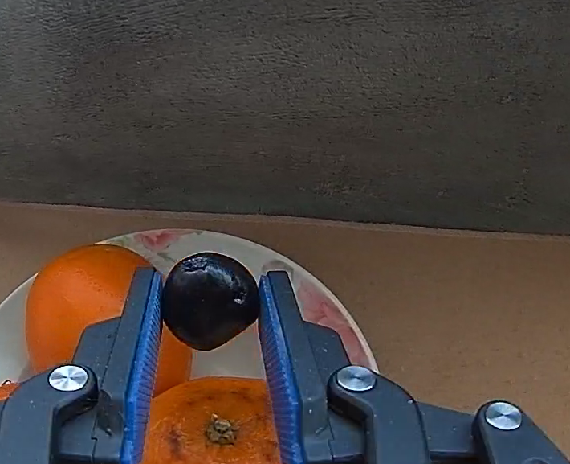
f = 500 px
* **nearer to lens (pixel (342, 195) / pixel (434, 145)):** pixel (434, 145)
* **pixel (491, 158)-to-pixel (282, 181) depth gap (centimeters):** 3.0
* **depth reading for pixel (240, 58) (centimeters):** 15.7
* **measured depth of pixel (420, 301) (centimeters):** 21.1
